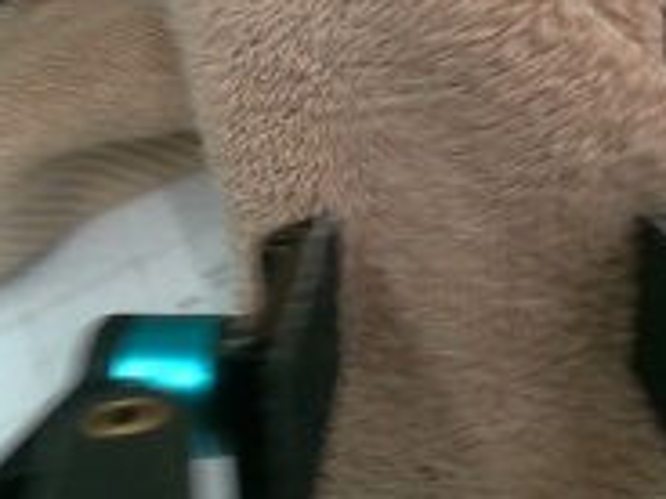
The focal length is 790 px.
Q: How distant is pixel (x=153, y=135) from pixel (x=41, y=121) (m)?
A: 0.021
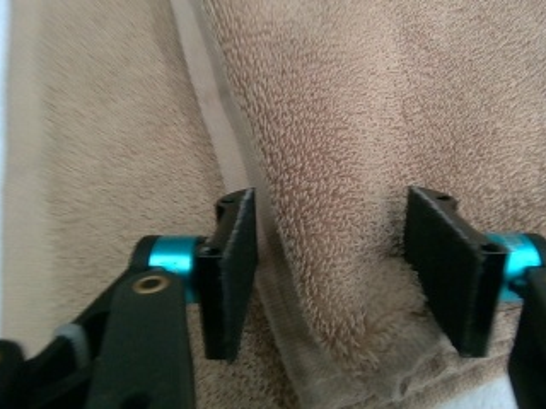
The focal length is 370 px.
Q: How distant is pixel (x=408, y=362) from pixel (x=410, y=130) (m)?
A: 0.087
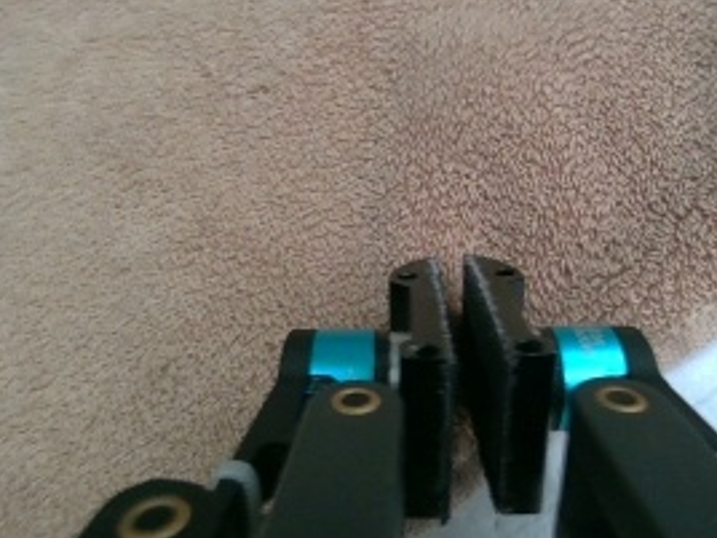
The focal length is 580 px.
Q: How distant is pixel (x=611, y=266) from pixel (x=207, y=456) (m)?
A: 0.082
